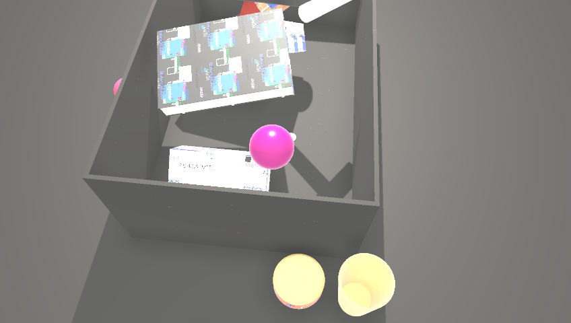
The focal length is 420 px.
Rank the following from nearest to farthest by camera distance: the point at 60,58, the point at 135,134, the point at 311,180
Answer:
the point at 135,134, the point at 311,180, the point at 60,58

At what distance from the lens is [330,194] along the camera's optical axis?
80.4 centimetres

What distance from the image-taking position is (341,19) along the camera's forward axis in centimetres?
103.0

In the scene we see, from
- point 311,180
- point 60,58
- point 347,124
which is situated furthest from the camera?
point 60,58

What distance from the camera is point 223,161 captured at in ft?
2.388

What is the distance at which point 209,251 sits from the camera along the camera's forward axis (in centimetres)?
74.6

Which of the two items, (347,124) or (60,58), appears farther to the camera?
(60,58)

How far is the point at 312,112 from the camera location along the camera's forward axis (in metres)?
0.905

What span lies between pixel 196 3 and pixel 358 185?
60.8 cm

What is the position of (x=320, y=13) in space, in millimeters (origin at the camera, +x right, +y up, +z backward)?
(54, 225, -642)

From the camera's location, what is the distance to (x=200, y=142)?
861mm

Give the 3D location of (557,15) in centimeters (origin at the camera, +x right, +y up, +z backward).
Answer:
(69.6, 37.5, -108.1)

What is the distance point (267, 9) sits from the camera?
0.806 metres

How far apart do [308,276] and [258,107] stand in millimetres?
389

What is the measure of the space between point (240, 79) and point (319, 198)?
24.5 centimetres

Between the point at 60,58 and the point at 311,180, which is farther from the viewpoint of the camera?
the point at 60,58

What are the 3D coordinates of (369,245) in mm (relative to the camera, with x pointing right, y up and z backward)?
(150, -151, -755)

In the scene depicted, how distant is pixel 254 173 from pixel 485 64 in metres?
0.635

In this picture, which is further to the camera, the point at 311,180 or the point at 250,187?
the point at 311,180

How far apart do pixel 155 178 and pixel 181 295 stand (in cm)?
23.4

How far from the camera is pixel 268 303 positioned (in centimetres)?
70.1

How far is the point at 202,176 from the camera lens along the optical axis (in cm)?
73.3

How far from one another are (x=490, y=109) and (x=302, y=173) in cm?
44.5
